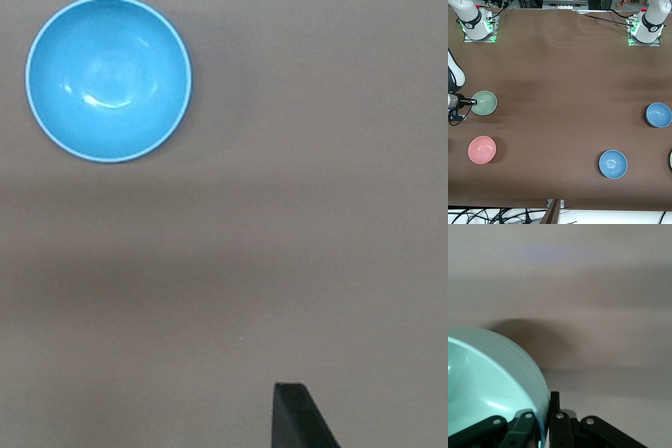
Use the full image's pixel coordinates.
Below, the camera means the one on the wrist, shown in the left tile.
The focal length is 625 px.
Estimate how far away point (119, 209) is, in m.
0.581
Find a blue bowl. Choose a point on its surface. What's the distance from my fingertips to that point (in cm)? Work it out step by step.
Where the fingertips would meet: pixel (92, 396), depth ≈ 16.4 cm
Blue bowl: pixel (108, 79), depth ≈ 54.5 cm
Ahead = object depth - fingertip depth = 54.5 - 16.4 = 38.1 cm
Right of the fingertips ≈ -1.0 cm
Down from the fingertips ≈ -13.4 cm
Straight-line distance = sqrt(ahead^2 + right^2 + down^2) = sqrt(38.1^2 + (-1.0)^2 + (-13.4)^2) = 40.4 cm
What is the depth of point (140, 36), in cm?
52.9
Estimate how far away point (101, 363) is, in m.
0.615
